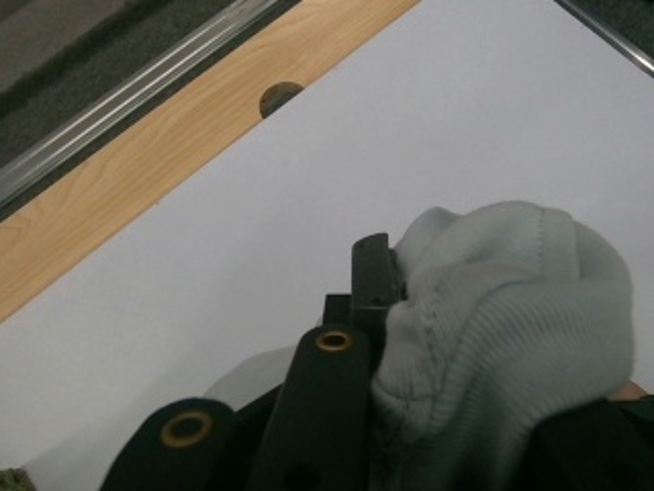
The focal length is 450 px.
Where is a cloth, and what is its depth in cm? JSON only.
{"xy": [507, 350], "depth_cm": 6.6}
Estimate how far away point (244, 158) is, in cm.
38.1
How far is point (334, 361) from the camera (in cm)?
7.2
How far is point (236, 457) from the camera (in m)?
0.062
